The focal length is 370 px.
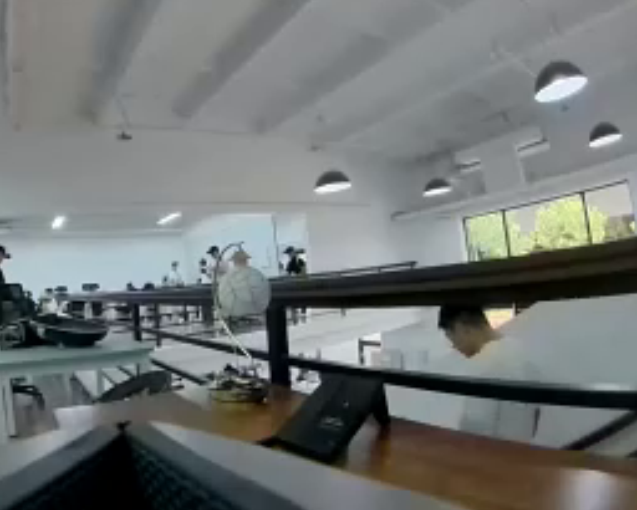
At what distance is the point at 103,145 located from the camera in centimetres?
487.5

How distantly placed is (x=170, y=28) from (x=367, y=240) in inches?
193.19

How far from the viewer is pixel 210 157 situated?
5.91 m

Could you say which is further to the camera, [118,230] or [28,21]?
[118,230]

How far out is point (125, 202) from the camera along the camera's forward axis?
16.610 ft

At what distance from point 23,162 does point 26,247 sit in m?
1.32

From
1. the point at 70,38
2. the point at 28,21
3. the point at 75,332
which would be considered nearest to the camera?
the point at 75,332

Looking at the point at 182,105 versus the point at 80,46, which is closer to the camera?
the point at 80,46

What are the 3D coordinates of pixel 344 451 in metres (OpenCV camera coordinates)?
(0.073, 0.376, 0.748)

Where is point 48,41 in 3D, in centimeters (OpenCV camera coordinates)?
(-264.9, -242.1, 300.3)

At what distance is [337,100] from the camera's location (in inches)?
237.79

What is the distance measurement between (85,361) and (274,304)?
1095mm

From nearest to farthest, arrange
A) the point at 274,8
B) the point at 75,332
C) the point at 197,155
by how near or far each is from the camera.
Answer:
the point at 75,332, the point at 274,8, the point at 197,155

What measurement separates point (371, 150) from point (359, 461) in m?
7.55

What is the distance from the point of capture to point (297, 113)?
19.792 ft

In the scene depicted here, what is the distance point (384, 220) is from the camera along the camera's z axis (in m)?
7.58

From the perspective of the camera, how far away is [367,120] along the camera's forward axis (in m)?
6.67

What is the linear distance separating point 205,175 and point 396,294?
17.764 ft

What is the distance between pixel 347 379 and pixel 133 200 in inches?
204.24

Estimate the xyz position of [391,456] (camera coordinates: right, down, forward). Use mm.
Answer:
(160, 368, 727)

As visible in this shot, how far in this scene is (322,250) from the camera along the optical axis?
698.2 centimetres

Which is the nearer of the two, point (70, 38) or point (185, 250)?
point (70, 38)

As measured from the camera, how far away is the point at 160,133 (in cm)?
544.8
